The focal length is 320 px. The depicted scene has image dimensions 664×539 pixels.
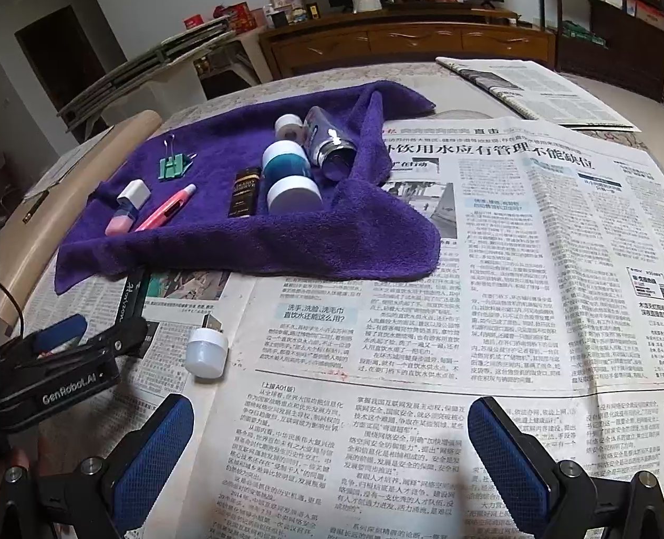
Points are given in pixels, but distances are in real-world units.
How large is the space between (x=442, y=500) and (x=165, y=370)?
0.568 feet

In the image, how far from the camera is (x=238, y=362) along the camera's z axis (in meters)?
0.17

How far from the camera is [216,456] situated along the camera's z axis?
0.14 metres

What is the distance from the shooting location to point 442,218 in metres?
0.21

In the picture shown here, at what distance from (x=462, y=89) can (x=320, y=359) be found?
379mm

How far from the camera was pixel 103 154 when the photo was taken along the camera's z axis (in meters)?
0.45

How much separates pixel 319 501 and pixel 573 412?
0.417 ft

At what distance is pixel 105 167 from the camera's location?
44.7 centimetres

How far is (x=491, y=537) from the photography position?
88mm

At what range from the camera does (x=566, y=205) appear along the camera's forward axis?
18.9 centimetres

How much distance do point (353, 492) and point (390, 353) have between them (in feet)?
0.23

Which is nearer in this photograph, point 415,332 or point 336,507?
point 336,507

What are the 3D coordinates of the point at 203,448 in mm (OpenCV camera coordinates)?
(-68, 92, 142)

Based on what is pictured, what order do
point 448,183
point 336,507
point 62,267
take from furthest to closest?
point 62,267 > point 448,183 > point 336,507

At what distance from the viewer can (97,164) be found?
43.8 cm

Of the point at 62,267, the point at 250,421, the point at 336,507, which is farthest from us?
the point at 62,267

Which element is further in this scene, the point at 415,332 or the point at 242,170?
the point at 242,170

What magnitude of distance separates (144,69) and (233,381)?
1501mm

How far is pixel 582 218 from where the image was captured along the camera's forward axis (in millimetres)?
179

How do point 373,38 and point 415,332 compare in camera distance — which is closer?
point 415,332

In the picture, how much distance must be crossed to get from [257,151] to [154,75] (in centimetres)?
128.3

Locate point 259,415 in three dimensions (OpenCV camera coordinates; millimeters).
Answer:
(-37, 73, 149)

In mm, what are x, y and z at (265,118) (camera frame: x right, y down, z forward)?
(-76, -175, 338)
